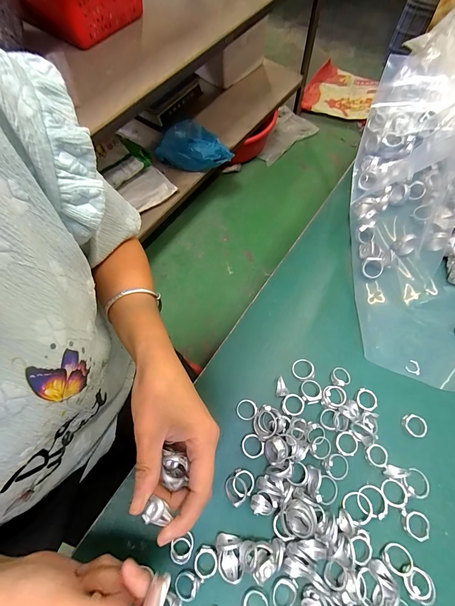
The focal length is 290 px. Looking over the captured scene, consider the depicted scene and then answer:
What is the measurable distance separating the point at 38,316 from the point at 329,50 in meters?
2.193

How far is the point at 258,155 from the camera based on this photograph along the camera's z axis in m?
1.402

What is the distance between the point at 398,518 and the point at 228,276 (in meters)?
0.978

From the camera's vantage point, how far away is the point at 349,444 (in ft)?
0.962

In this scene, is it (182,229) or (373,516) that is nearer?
(373,516)

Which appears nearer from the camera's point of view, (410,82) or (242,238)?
(410,82)

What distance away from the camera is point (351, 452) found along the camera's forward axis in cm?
29.0

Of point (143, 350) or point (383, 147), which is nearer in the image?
point (143, 350)

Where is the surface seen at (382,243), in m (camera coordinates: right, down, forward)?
(0.203, -0.079, 0.384)

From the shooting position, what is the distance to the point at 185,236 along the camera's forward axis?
1.255 metres

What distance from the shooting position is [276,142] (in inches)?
55.64

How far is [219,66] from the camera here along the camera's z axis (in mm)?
1259

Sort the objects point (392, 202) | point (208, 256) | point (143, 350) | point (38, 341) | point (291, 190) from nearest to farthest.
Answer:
1. point (38, 341)
2. point (143, 350)
3. point (392, 202)
4. point (208, 256)
5. point (291, 190)

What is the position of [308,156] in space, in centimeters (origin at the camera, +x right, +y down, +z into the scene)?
(39.2, -71.0, 142.1)

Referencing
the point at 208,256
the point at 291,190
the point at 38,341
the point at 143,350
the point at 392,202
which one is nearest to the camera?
the point at 38,341

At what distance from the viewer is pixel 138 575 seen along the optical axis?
19.3 cm

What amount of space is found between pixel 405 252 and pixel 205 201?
1.052 metres

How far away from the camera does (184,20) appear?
2.998 feet

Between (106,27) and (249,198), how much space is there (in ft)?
2.411

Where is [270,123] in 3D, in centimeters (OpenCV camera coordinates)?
(18.3, -76.4, 124.5)

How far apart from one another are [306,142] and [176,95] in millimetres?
648

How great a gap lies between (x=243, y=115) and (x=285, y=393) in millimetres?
1259

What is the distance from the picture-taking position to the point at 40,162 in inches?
7.87
